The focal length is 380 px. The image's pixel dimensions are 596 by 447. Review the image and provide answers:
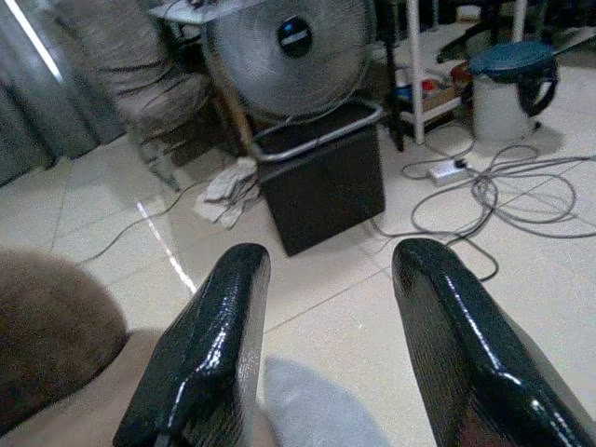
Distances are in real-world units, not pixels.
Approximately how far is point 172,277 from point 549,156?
1333 millimetres

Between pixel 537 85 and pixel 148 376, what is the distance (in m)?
1.49

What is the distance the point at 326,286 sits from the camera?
1083 mm

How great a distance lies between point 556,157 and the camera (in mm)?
1268

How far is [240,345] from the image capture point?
6.2 cm

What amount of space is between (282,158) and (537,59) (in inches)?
34.52

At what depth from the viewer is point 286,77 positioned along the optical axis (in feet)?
3.31

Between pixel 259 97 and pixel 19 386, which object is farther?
pixel 259 97

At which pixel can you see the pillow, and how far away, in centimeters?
[318,410], 49.5 centimeters

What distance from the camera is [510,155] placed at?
1334 millimetres

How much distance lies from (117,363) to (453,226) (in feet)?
3.10

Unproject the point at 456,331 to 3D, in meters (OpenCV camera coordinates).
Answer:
(0.026, 0.018, 0.063)

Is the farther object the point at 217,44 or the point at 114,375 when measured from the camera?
the point at 217,44

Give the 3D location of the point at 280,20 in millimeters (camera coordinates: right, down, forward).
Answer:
(-51, -506, 950)

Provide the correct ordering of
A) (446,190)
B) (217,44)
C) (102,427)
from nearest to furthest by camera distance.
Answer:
(102,427)
(217,44)
(446,190)

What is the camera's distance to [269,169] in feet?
3.46

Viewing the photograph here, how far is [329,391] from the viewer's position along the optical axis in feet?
1.74

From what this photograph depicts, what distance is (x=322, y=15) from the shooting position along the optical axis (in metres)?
0.97
